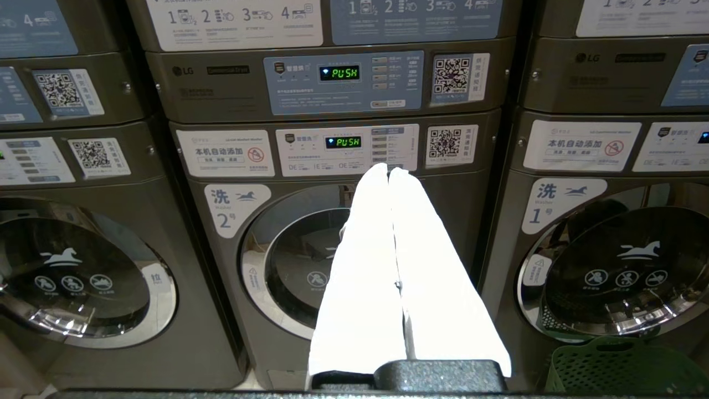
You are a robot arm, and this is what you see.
(1) How far back is the spot at pixel column 217, row 281 relative to the spot at pixel column 27, row 55, as seen by the camera in inches? Leave out the unit.
Solution: 16.7
(2) What's the length of the vector from the spot at pixel column 217, row 281 to the spot at pixel column 600, row 155 in inches? Leave out the unit.
Solution: 39.4
(3) Measure the spot at pixel column 570, row 56 to the spot at pixel column 596, row 212, straight line. Use inches. Leave out the unit.
Solution: 14.2
